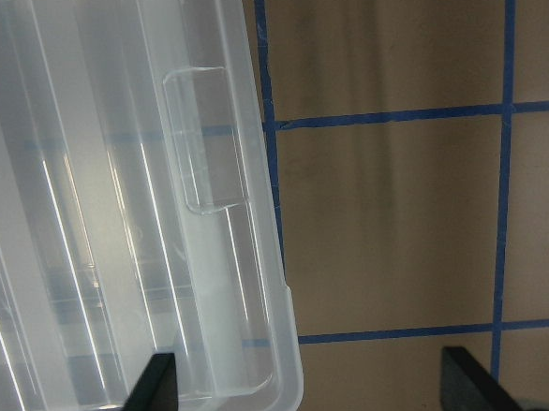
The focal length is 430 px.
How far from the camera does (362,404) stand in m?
0.51

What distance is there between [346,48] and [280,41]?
0.209 ft

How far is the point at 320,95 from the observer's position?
0.43 m

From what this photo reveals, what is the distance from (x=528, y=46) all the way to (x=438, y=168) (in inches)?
5.62

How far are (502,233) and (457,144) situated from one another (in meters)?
0.11

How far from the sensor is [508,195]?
1.474 feet

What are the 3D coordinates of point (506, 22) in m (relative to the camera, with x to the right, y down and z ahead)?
(0.223, -0.176, 0.410)

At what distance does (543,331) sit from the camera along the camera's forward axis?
1.592 feet

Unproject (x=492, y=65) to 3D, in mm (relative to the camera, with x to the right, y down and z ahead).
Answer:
(213, -138, 420)

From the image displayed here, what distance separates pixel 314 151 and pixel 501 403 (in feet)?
1.14

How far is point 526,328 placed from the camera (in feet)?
1.59

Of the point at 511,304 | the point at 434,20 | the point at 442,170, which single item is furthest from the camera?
the point at 511,304

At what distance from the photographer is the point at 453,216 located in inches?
17.93

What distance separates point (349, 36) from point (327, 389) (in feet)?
1.27

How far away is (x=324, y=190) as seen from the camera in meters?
0.45

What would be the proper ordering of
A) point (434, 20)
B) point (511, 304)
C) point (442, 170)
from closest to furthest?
point (434, 20)
point (442, 170)
point (511, 304)

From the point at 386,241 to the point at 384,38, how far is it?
205mm

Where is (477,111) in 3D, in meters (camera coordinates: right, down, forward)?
(0.203, -0.094, 0.430)

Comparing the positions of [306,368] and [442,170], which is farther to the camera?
[306,368]

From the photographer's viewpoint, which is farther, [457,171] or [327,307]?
[327,307]

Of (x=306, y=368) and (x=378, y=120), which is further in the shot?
(x=306, y=368)

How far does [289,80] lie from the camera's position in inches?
16.72

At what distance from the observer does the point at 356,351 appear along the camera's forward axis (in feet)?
1.62
